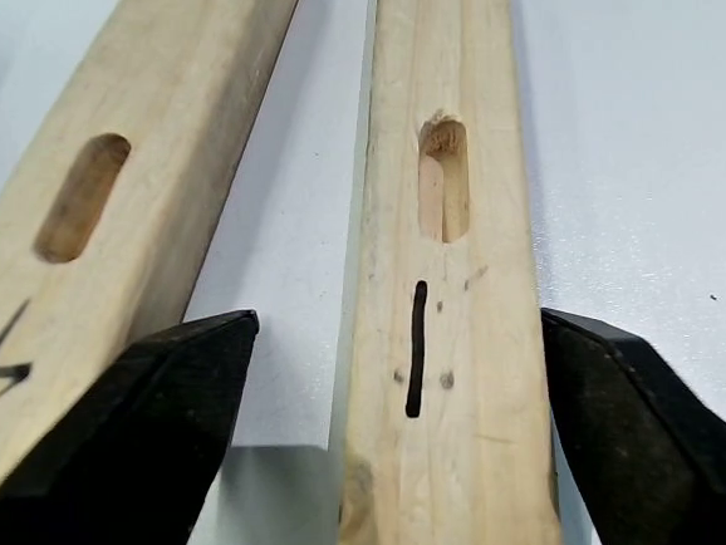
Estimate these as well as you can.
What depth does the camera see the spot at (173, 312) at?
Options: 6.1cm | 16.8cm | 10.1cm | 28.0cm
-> 10.1cm
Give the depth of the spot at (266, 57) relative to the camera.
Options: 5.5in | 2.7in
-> 5.5in
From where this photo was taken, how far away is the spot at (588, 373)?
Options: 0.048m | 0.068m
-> 0.068m
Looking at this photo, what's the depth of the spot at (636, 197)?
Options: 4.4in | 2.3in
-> 4.4in
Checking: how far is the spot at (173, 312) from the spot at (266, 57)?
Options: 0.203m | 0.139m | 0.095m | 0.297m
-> 0.095m
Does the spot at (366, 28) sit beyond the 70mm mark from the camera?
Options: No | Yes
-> Yes
